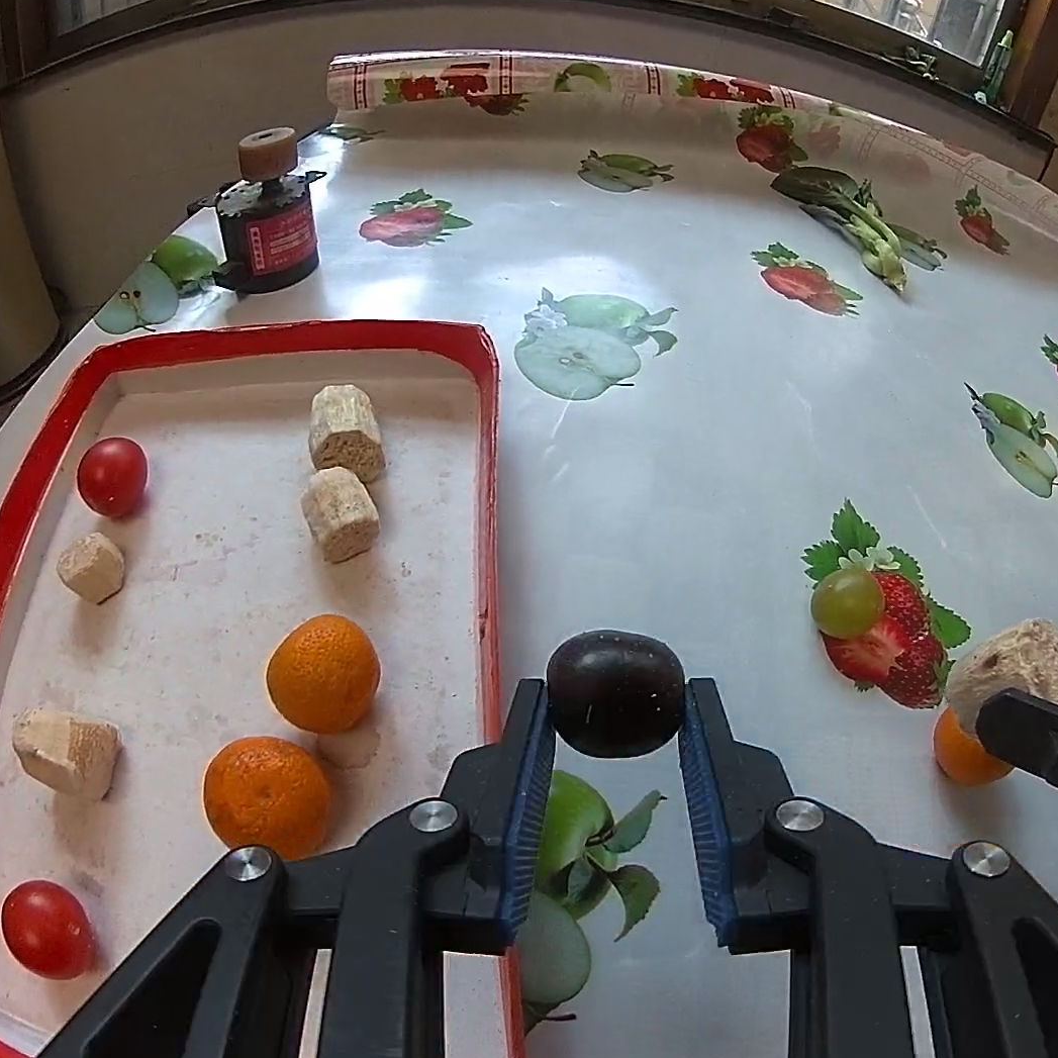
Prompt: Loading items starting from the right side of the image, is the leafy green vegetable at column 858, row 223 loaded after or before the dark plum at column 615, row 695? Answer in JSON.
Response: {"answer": "before"}

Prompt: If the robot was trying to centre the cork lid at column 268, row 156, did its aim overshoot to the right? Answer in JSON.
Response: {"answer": "yes"}

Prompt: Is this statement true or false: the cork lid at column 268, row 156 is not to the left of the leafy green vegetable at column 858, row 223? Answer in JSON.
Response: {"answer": "false"}

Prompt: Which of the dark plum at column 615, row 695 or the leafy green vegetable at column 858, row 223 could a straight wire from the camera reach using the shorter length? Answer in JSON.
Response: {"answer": "the dark plum"}

